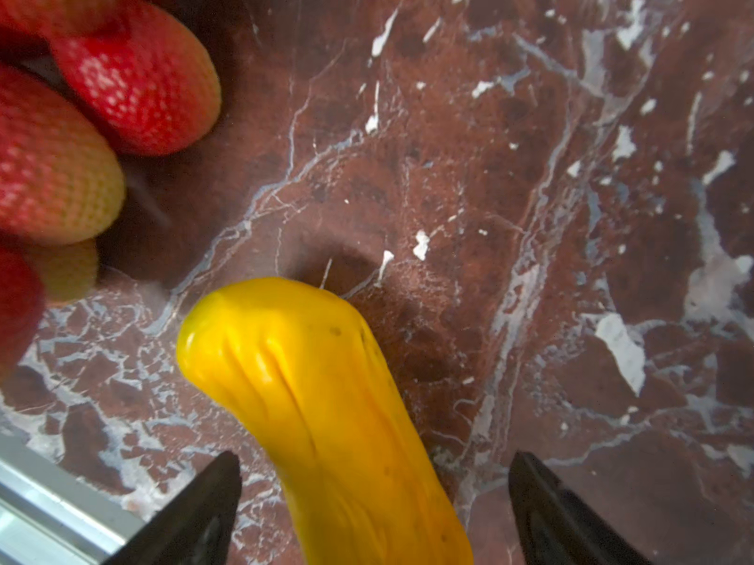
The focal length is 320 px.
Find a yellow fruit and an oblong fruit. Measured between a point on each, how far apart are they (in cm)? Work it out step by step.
Yellow fruit: at (277, 350), depth ≈ 7.8 cm
Oblong fruit: at (26, 173), depth ≈ 6.9 cm
Gap in the image plane ≈ 6.4 cm
Depth gap = 7.8 − 6.9 = 0.9 cm
Total distance = √(gap in the image plane² + depth gap²) = √(6.4² + 0.9²) = 6.5 cm
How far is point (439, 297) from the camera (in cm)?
11.0
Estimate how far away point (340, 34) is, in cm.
10.3
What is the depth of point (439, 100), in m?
0.103
